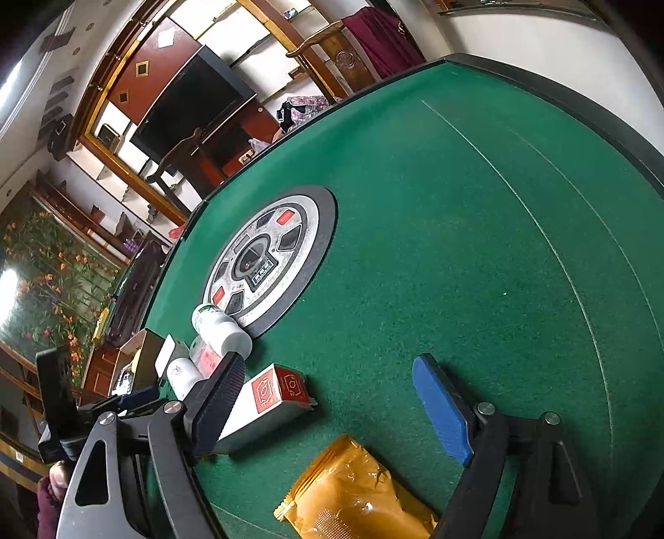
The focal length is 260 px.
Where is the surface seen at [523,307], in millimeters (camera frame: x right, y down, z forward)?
(98, 11, 101)

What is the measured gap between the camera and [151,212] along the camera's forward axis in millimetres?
2420

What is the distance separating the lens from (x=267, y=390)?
13.4cm

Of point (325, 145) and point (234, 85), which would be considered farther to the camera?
point (234, 85)

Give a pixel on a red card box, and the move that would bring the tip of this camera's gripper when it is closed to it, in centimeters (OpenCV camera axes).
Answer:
(274, 394), offset (-3.1, 2.3, 0.0)

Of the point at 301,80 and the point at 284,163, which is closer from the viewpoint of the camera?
the point at 284,163

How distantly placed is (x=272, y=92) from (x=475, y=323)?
228.6 cm

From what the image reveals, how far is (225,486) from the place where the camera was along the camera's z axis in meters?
0.140

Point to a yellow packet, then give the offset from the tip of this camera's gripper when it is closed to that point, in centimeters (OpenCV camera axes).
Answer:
(353,489), offset (1.0, 5.4, -4.3)

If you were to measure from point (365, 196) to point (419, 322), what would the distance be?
13.9 centimetres

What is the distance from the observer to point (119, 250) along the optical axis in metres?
2.515

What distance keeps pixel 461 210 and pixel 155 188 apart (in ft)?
10.390

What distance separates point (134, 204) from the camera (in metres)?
2.281

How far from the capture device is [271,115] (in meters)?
1.805

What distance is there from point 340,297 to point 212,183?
3.925 ft

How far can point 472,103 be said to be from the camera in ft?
0.693

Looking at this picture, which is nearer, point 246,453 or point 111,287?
point 246,453

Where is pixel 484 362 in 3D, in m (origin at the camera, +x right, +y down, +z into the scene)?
(0.075, 0.037, 0.101)

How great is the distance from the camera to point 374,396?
127 millimetres
